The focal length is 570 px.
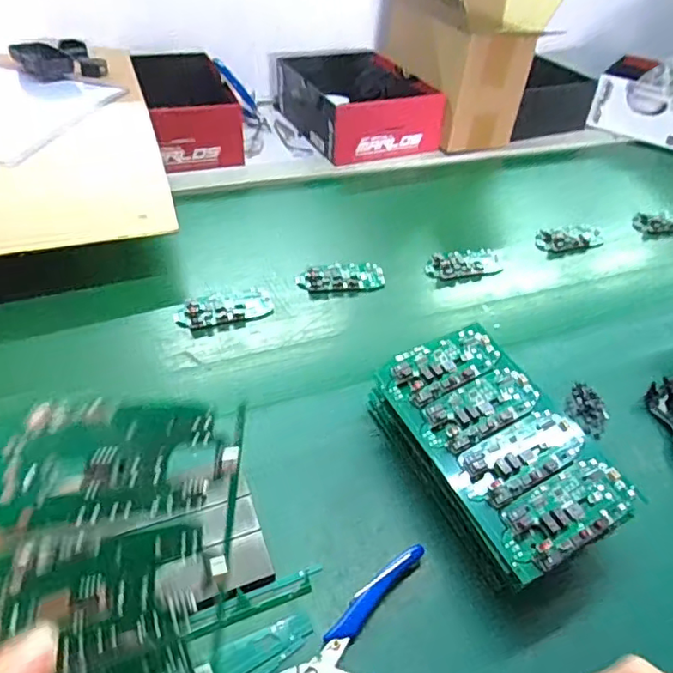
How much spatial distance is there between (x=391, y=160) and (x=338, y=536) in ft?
2.061

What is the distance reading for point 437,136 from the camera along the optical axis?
87.8 centimetres

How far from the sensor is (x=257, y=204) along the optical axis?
30.98 inches

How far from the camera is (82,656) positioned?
212 millimetres

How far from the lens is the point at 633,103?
938 mm

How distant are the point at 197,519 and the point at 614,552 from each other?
0.439 m

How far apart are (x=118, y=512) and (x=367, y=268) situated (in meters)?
0.486

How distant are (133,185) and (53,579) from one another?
19.80 inches

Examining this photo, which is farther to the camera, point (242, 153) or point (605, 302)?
point (242, 153)

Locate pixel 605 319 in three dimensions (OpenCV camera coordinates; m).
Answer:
(0.309, -0.019, 0.635)

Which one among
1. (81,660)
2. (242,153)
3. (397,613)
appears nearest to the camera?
(81,660)

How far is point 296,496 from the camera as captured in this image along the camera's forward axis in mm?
440

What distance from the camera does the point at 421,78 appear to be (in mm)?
895

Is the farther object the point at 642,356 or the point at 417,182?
the point at 417,182

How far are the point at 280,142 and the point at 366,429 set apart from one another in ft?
1.864

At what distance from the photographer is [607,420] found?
51.0cm

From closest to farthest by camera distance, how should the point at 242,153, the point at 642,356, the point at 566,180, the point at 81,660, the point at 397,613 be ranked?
the point at 81,660 → the point at 397,613 → the point at 642,356 → the point at 242,153 → the point at 566,180

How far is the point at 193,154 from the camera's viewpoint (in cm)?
80.7

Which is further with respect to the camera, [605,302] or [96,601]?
[605,302]

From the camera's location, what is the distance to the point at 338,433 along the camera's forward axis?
48.6cm

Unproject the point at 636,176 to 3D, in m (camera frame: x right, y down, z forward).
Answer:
(0.514, -0.274, 0.948)

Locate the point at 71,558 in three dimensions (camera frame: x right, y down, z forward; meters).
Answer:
(-0.095, 0.080, 0.207)

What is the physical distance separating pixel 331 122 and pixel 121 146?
0.302 metres
